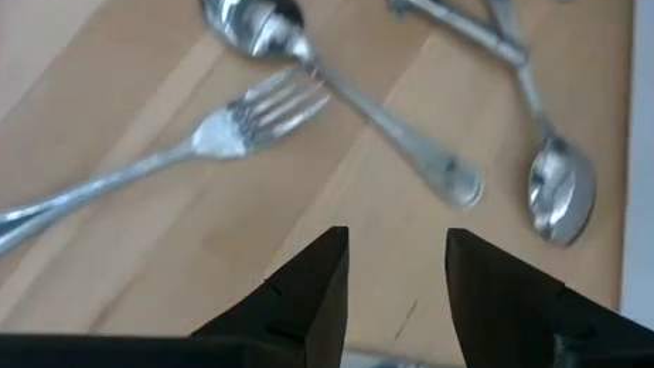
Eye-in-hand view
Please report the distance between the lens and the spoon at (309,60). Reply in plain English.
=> The spoon at (309,60) lies at roughly 23.5 cm from the camera.
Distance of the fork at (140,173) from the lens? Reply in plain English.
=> Looking through the camera, the fork at (140,173) is about 22.3 cm away.
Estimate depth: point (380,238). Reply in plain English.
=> Point (380,238) has a depth from the camera of 23.6 cm.
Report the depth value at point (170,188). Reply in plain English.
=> Measured from the camera, point (170,188) is 22.5 cm away.
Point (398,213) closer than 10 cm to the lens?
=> No.
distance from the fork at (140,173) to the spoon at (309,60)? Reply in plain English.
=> Measured point to point, the fork at (140,173) and the spoon at (309,60) are 10.0 cm apart.
